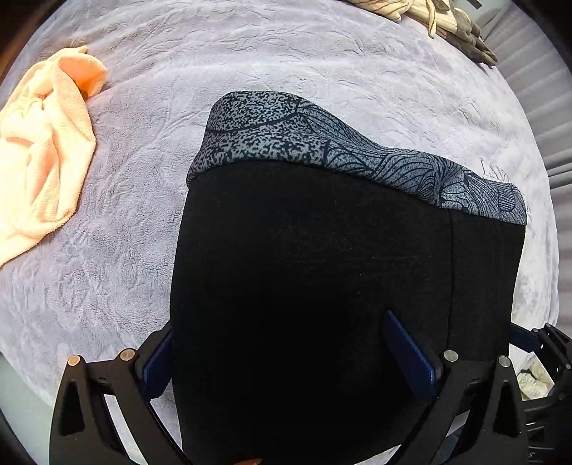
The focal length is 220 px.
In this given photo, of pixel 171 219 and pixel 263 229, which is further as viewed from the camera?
pixel 171 219

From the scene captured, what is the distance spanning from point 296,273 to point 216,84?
167 millimetres

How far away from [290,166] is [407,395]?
14.0cm

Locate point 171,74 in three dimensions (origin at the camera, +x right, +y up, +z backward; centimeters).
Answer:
(-10.6, 15.2, -13.6)

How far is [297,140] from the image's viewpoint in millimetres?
97

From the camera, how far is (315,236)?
0.303 ft

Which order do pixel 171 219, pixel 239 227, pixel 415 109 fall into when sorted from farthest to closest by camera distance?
pixel 415 109, pixel 171 219, pixel 239 227

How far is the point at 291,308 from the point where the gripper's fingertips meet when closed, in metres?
0.05

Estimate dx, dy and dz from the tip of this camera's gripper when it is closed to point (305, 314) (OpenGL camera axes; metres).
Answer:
(0.007, 0.006, 0.046)

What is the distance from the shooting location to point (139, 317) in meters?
0.11

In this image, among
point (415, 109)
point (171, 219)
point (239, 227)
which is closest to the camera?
point (239, 227)

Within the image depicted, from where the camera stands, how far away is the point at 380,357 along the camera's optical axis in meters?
0.09

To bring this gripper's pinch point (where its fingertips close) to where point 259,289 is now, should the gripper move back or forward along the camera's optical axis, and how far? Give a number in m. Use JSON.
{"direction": "back", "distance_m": 0.048}

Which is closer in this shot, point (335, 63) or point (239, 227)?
point (239, 227)

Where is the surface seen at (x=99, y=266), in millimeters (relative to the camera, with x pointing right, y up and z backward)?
(-127, -17, -108)

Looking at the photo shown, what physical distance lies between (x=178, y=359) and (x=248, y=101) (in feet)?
0.42

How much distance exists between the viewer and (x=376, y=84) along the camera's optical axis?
17.3 cm

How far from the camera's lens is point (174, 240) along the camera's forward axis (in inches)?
4.82

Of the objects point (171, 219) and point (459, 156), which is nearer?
point (171, 219)

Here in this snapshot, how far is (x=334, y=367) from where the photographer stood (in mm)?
84

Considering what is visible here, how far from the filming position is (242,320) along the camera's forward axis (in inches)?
3.10

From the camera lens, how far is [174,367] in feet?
0.24

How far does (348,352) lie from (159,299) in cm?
11.1

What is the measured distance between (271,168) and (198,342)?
0.259 ft

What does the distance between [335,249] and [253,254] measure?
0.04 meters

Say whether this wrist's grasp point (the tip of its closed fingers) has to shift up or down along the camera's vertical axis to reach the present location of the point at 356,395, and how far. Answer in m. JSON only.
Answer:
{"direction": "down", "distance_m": 0.040}

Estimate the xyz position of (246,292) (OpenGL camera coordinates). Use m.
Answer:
(-0.015, -0.019, -0.081)
